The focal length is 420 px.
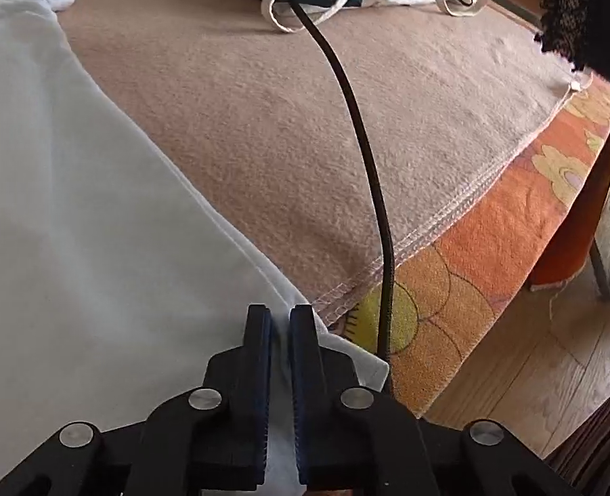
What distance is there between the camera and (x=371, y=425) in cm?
7.2

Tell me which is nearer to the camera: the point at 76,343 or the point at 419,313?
the point at 76,343

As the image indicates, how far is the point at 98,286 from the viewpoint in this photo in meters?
0.124

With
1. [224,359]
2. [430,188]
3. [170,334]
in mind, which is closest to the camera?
[224,359]

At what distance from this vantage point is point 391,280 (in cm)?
15.3

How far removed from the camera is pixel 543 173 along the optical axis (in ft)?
0.747

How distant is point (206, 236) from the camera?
0.142 metres

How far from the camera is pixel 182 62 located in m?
0.217

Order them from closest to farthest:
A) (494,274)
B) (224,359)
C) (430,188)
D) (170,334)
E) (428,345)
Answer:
(224,359) → (170,334) → (428,345) → (494,274) → (430,188)

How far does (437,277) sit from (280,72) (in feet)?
0.484

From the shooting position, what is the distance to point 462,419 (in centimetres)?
52.0

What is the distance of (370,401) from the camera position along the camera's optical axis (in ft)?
0.259

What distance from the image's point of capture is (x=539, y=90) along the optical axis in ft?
0.999

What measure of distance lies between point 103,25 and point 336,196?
21.3 cm

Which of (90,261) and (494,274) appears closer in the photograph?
(90,261)

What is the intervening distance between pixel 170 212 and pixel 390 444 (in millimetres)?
113

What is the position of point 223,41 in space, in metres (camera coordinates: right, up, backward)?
(-0.052, 0.132, -0.240)

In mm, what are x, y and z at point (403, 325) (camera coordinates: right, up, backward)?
(36, -28, -146)

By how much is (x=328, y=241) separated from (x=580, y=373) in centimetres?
67.9

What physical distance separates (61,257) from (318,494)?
0.370 ft

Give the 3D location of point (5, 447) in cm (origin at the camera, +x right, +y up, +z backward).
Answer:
(-8.4, -6.1, -8.7)

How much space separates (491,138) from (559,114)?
121 mm
